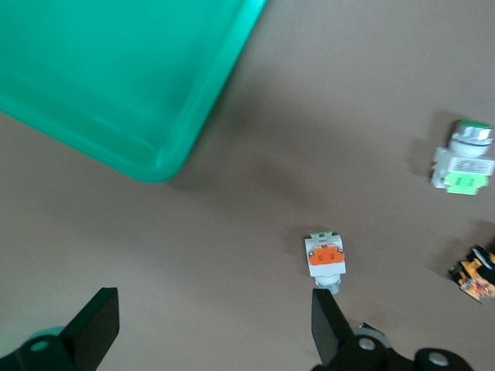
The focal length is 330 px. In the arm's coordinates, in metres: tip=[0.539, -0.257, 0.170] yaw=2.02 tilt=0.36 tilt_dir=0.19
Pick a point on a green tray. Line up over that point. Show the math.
Green tray: pixel (112, 58)
Where the gripper would land: (243, 157)
Offset right in the image ≈ -0.119 m
Offset up in the image ≈ 0.095 m
Image right, in the arm's axes = (cos(yaw), sin(yaw)) = (cos(2.02), sin(2.02)) = (-0.434, 0.901)
Image up, in the arm's axes = (-sin(yaw), cos(yaw)) = (-0.901, -0.434)
Move = offset right * image right + offset up * image up = -0.119 * (-0.434, 0.901) + 0.095 * (-0.901, -0.434) = (-0.034, -0.148) m
Goal = tip + move = (0.539, -0.257) + (-0.034, -0.148) = (0.505, -0.405) m
Distance to move = sqrt((-0.034)^2 + (-0.148)^2) = 0.152 m
Lined up before the move (within 0.02 m)? 0.152 >= 0.02, so no
